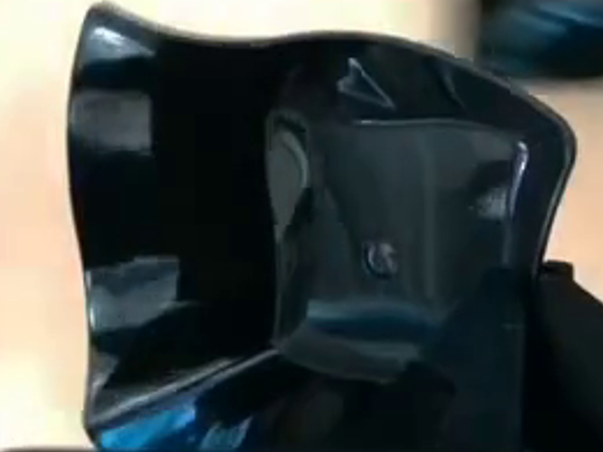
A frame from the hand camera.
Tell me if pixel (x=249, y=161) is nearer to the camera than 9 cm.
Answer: No.
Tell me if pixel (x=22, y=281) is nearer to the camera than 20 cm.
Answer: No.
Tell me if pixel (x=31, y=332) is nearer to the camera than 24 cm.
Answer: No.
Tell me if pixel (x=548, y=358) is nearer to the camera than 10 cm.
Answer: Yes.
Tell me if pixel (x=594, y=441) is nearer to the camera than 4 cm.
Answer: No.
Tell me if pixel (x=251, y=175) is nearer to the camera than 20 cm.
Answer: Yes.
